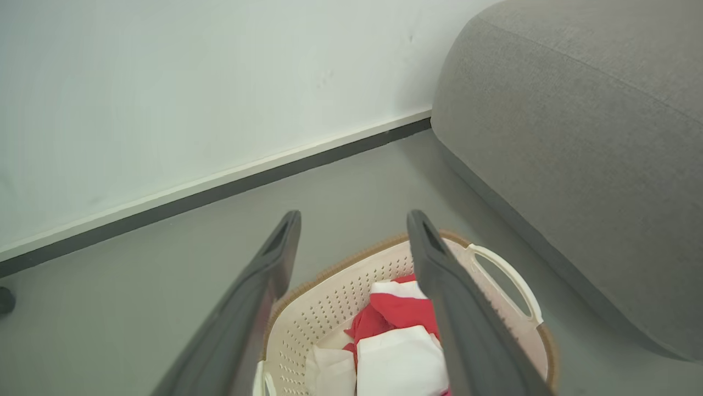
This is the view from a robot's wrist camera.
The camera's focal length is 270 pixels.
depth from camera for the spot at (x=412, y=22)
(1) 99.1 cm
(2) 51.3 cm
(2) 51.3 cm
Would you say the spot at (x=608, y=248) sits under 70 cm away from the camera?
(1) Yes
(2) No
(1) Yes
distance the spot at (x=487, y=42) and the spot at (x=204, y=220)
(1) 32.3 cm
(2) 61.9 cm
(2) 61.9 cm
